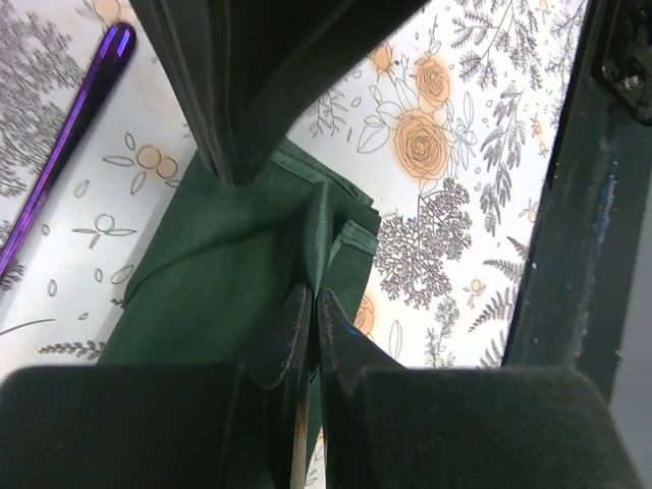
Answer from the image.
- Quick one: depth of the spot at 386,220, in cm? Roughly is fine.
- roughly 21 cm
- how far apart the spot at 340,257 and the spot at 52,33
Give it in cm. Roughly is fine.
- roughly 14 cm
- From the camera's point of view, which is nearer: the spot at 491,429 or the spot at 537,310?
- the spot at 491,429
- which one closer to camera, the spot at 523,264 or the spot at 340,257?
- the spot at 340,257
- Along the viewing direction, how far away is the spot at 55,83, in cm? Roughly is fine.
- roughly 15 cm
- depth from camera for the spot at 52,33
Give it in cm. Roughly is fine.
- roughly 15 cm
